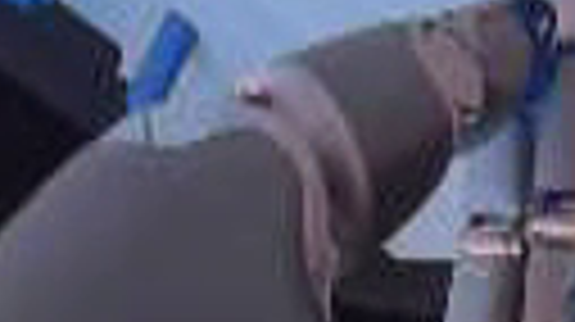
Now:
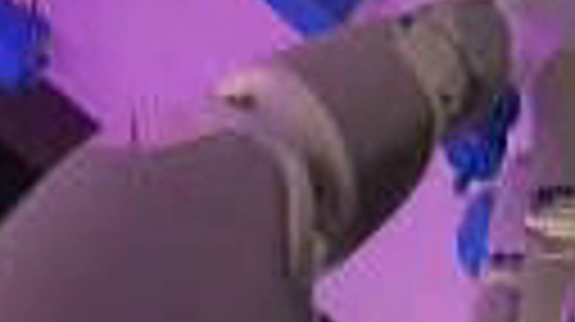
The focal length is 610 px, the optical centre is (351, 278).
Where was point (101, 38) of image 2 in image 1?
out of view
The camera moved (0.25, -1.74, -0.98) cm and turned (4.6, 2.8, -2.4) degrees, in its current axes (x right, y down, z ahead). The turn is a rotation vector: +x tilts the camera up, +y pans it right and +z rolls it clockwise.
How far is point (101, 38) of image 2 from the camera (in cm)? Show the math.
Same point in image 1: out of view, so can't triangulate
Depth by eye: about 25.0 cm
